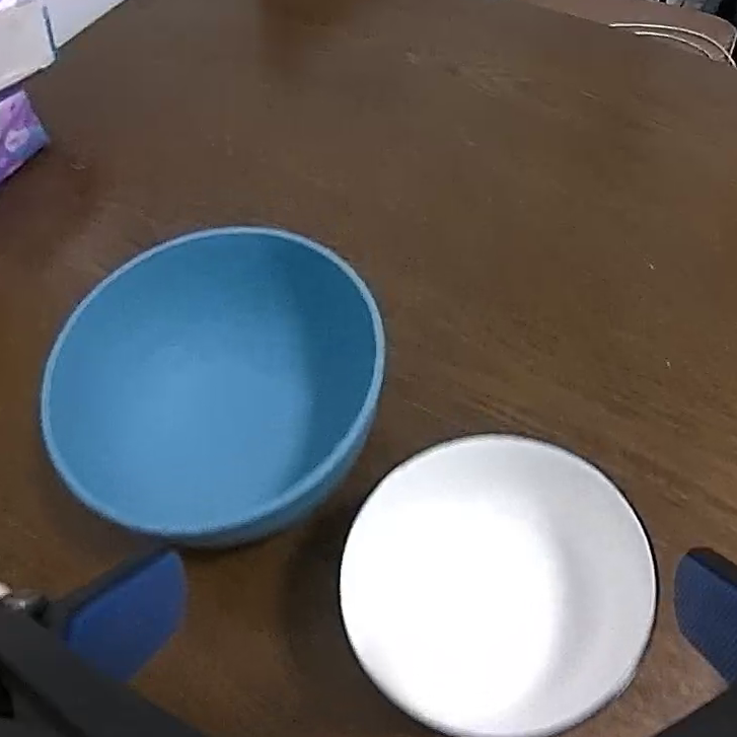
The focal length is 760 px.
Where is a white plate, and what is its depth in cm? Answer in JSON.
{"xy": [497, 587], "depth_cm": 31.2}
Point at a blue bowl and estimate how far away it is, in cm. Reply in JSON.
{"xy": [214, 383], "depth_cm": 37.0}
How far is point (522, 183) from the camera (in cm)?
46.3
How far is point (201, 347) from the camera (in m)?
0.369
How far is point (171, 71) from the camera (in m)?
0.554
